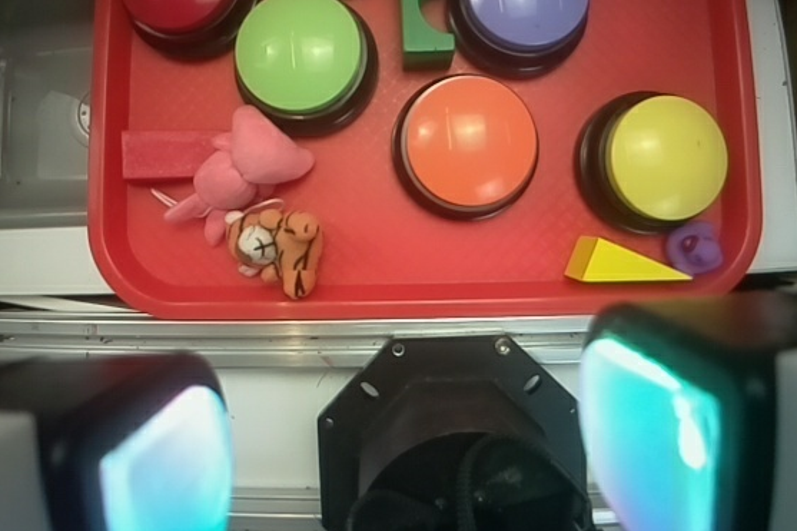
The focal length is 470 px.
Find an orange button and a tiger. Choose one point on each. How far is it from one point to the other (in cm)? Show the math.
Orange button: at (470, 142), depth ≈ 25.4 cm
Tiger: at (279, 244), depth ≈ 25.6 cm
Offset in the image plane ≈ 11.6 cm
Depth offset = 25.6 - 25.4 = 0.2 cm
Total distance = √(offset in the image plane² + depth offset²) = √(11.6² + 0.2²) = 11.6 cm
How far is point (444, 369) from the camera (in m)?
0.266
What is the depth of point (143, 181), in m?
0.267
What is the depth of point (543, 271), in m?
0.282
